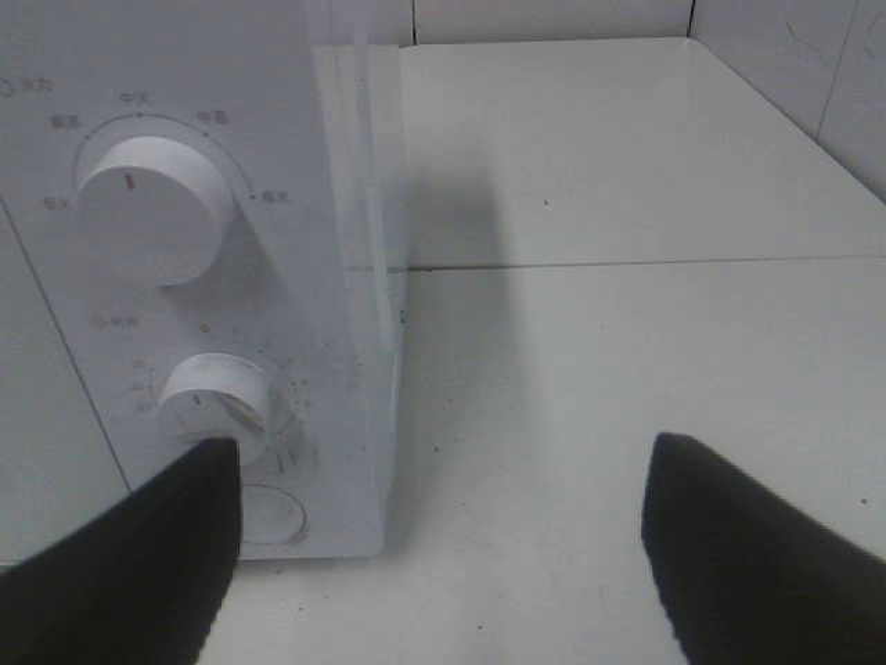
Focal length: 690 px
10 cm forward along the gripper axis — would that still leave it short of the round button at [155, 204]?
no
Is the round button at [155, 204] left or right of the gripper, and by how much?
7.2 cm left
